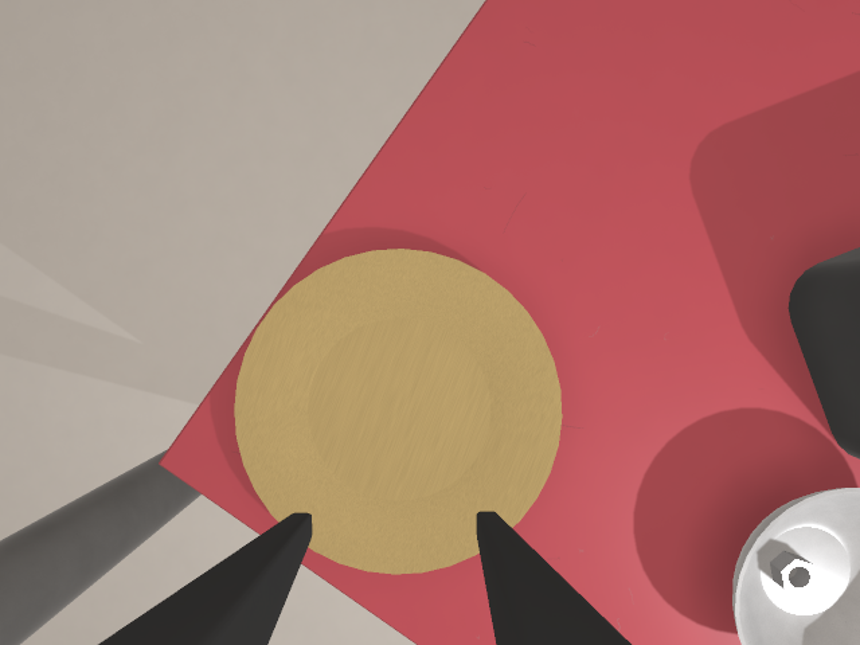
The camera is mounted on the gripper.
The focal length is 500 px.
Query: Tell me whether the jaws would still fall short of the nut once pushed 5 inches along their axis. Yes or no?
Result: Yes
Query: If I want the fingers aimed exactly at the bowl at (835, 567), how do I shift them without going forward? Report lengths in inches. Round it. Tell me briefly.
Result: Adjust 13 inches right and 6 inches down.
Query: Estimate the camera's range to the plate at (398, 409). Report lengths in inches. Round it. Tell me briefly.
Result: Its depth is about 16 inches.
Query: Looking at this wrist-camera photo, should the end effector go up or down to be pointed right at the nut? Tell me briefly.
Result: The gripper should go down.
Query: You're trying to reach the nut. Move left or right? Tell me briefly.
Result: From what I can see, right.
